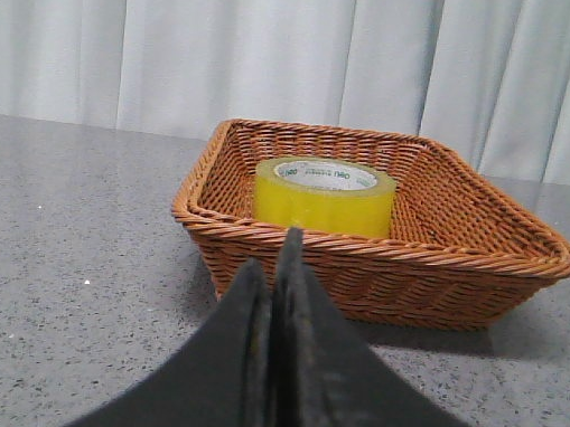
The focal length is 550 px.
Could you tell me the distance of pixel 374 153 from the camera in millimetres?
613

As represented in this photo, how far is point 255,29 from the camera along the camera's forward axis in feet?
2.420

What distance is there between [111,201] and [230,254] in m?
0.235

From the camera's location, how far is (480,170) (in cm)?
79.9

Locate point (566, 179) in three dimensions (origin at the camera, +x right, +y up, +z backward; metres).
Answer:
(0.407, 0.050, -0.804)

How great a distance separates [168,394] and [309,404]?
1.8cm

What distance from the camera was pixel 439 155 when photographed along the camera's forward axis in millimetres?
560

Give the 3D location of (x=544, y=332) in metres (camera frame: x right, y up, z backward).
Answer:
(0.170, -0.078, -0.370)

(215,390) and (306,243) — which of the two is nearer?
(215,390)

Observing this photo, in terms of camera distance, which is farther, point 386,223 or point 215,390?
point 386,223

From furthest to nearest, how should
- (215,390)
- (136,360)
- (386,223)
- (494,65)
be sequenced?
(494,65), (386,223), (136,360), (215,390)

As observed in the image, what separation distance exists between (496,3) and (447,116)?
0.158 m

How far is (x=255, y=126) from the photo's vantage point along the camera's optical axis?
604 millimetres

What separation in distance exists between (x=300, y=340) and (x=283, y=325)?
0.013 meters

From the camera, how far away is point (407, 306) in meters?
0.335

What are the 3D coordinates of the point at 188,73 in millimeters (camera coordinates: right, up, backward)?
(-136, 198, -762)

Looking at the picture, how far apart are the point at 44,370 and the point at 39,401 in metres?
0.023

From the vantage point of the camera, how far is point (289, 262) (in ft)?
0.381

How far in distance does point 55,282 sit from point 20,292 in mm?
21

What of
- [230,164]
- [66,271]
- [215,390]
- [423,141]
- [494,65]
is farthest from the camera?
[494,65]

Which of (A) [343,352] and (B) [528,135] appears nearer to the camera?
(A) [343,352]

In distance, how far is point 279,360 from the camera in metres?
0.101

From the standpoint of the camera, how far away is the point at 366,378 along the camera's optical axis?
77 mm
